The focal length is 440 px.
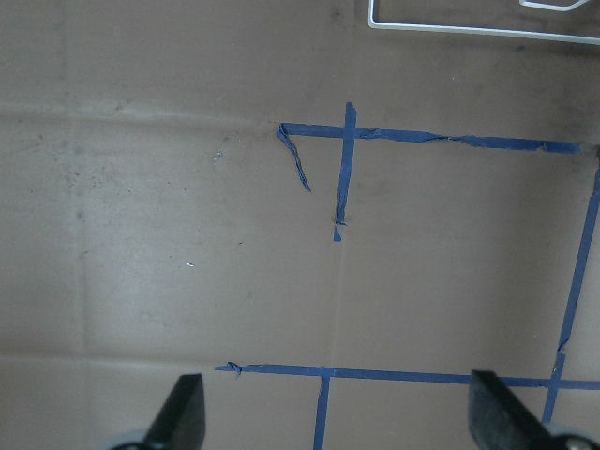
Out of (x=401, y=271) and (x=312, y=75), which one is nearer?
(x=312, y=75)

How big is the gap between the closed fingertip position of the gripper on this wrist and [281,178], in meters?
0.268

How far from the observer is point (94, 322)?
43.5cm

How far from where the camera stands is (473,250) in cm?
42.4

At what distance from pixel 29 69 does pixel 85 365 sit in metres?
0.288

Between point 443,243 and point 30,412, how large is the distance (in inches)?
18.22

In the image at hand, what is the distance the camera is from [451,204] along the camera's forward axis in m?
0.414

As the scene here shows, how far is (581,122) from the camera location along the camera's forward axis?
0.398 m

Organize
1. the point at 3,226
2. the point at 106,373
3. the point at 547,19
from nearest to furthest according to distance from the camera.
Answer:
1. the point at 547,19
2. the point at 3,226
3. the point at 106,373

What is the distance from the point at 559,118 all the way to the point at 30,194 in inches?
19.43

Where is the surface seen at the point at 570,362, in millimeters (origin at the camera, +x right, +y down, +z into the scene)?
(280, 143, 452)

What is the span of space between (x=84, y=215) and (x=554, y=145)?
443mm

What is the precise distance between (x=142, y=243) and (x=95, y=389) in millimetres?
169

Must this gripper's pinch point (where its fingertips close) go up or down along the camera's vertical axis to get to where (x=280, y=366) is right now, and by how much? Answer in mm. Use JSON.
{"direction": "down", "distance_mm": 88}

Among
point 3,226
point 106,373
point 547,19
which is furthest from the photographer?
point 106,373

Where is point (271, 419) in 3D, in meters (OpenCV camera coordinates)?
(-0.032, 0.206, 0.463)

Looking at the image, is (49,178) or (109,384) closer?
(49,178)

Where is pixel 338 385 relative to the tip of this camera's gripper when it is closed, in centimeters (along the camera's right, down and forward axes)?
(2.7, 11.0, 29.4)

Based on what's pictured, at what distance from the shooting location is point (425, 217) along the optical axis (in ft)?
1.365

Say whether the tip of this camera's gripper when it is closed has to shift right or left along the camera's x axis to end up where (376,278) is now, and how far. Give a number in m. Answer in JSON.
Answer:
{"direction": "right", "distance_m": 0.061}

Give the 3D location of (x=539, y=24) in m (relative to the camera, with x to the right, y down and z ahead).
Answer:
(0.208, -0.175, 0.379)

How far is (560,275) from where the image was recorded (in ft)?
1.414

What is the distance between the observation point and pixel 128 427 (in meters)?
0.463

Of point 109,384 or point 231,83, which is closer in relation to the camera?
point 231,83

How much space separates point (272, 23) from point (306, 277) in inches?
9.19

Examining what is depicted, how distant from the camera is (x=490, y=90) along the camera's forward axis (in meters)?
0.391

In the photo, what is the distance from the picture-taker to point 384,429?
46.7cm
